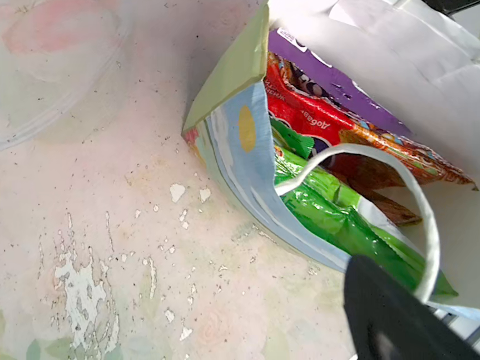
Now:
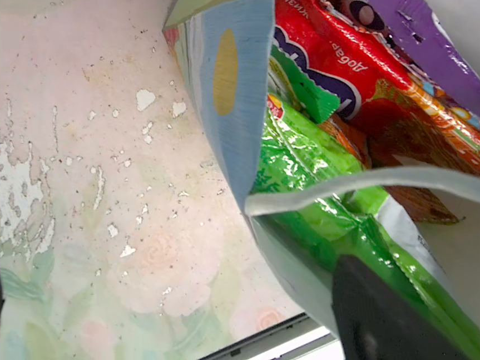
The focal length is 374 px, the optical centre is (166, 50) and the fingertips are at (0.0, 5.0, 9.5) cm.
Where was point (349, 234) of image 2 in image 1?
[343, 225]
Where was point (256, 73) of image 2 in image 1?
[264, 126]
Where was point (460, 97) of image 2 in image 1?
[384, 126]
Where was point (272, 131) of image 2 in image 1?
[280, 166]
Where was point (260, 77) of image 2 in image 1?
[266, 129]
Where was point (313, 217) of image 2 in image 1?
[318, 218]
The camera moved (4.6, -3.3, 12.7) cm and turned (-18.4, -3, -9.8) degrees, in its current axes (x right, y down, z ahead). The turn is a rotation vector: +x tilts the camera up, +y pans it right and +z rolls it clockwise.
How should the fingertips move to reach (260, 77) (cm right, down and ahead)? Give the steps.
In image 1: (266, 129)
Lens distortion: small, but non-square pixels can throw off triangulation
Depth ≈ 11.3 cm
Right of the camera = (x - centre x) * depth / focal length = (260 - 166) * 11.3 / 374 = 2.8 cm
Down from the camera = (y - centre y) * depth / focal length = (77 - 50) * 11.3 / 374 = 0.8 cm
Offset = (right, down, depth) - fingertips = (2.8, 0.8, 11.3) - (0.0, 5.0, 9.5) = (2.8, -4.2, 1.8) cm
Between the fingers? no
